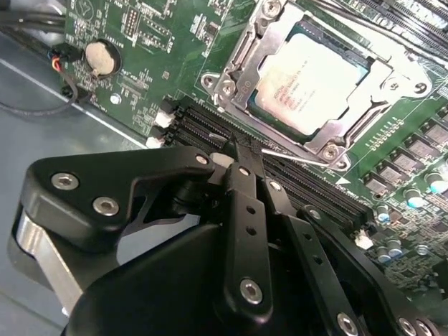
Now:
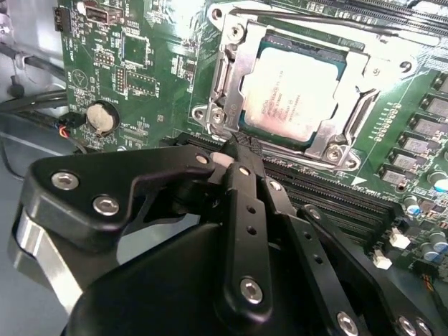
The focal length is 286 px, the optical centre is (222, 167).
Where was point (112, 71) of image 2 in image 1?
[124, 10]
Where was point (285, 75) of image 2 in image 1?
[308, 66]
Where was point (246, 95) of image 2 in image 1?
[264, 75]
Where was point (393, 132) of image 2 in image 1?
[388, 145]
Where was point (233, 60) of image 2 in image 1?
[260, 36]
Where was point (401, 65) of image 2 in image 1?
[417, 85]
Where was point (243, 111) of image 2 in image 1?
[255, 91]
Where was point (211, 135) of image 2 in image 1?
[215, 106]
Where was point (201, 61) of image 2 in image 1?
[226, 27]
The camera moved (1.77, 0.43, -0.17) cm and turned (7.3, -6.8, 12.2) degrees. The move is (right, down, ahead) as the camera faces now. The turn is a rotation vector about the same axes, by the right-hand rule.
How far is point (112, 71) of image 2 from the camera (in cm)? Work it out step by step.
Same point in image 1: (124, 10)
Lens distortion: small
Without the rotation = (124, 10) rotated by (-7.3, 6.8, -12.2) degrees = (140, 77)
Parallax in x = 140 − 112 = 28 px
Pixels from centre = 140 − 222 = -82 px
Depth = (focal length × move right − pixels from centre × move ahead) ÷ parallax = (286 × 1.77 − (-82) × (-0.17)) ÷ 28 = (506.22 − 13.94) ÷ 28 = 492.28 ÷ 28 = 17.6 cm
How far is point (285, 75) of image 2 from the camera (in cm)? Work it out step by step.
Same point in image 1: (308, 66)
Lens distortion: small
Without the rotation = (308, 66) rotated by (-7.3, 6.8, -12.2) degrees = (322, 83)
Parallax in x = 322 − 285 = 37 px
Pixels from centre = 322 − 222 = 100 px
Depth = (focal length × move right − pixels from centre × move ahead) ÷ parallax = (286 × 1.77 − 100 × (-0.17)) ÷ 37 = (506.22 − (-17)) ÷ 37 = 523.22 ÷ 37 = 14.1 cm
